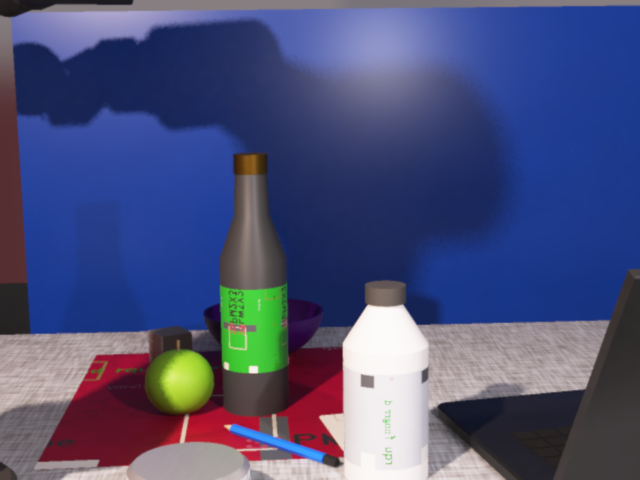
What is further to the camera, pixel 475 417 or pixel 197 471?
pixel 475 417

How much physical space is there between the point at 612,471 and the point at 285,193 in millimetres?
788

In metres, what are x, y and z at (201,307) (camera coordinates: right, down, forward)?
(-0.165, 0.094, 1.399)

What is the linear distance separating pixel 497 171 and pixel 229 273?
24.22 inches

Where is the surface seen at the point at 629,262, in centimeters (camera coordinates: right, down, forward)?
(43.6, 3.2, 141.5)

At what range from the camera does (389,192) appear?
1.384m

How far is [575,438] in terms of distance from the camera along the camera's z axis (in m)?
0.631

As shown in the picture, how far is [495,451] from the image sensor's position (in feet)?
2.525

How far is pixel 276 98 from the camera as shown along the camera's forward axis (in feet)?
4.452

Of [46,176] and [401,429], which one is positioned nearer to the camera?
[401,429]

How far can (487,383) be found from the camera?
97.9 cm

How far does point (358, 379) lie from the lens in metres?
0.725

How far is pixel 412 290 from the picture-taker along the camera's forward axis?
140.8 centimetres

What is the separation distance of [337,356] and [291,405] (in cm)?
16.7

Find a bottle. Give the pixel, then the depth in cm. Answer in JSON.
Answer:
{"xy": [253, 299], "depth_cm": 87.5}

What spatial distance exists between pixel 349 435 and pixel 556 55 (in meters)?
0.796

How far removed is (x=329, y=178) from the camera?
4.519ft

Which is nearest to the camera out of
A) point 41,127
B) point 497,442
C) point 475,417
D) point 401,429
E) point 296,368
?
point 401,429
